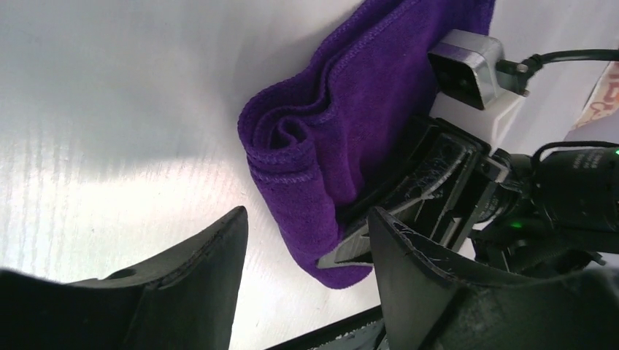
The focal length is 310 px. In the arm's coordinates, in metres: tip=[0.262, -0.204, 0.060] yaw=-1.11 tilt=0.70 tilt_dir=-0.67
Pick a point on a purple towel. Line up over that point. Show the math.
Purple towel: pixel (321, 124)
Spot straight below the gripper: (284, 193)
Offset right in the picture ≈ 0.032 m
Offset up in the picture ≈ 0.026 m
Picture right, in the arm's axes = (cos(yaw), sin(yaw)) = (cos(-1.11), sin(-1.11)) = (0.445, -0.896)
Picture up, in the arm's axes = (-sin(yaw), cos(yaw)) = (0.896, 0.445)
Move = offset right * picture right + offset up * picture up = 0.032 * (0.445, -0.896) + 0.026 * (0.896, 0.445) = (0.038, -0.017) m
New position = tip + move = (0.262, -0.204) + (0.038, -0.017) = (0.300, -0.221) m
Distance to move = sqrt(0.038^2 + (-0.017)^2) = 0.042 m
Already lined up (within 0.02 m)? 0.042 >= 0.02, so no
